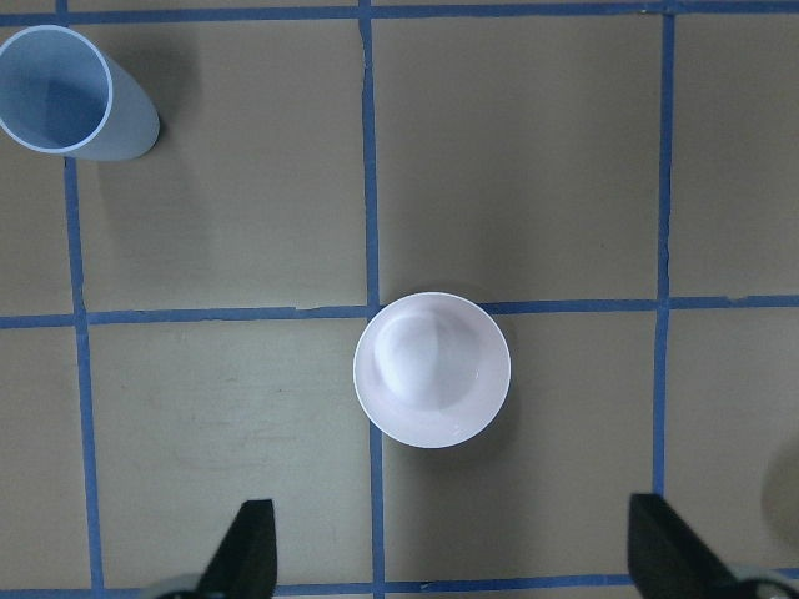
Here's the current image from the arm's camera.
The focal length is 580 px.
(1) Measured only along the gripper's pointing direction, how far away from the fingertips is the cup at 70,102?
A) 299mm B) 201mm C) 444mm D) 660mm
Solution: A
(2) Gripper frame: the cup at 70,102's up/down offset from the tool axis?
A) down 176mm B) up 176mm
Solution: B
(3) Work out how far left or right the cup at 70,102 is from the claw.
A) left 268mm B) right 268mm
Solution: A
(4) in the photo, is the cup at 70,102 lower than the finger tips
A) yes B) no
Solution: B
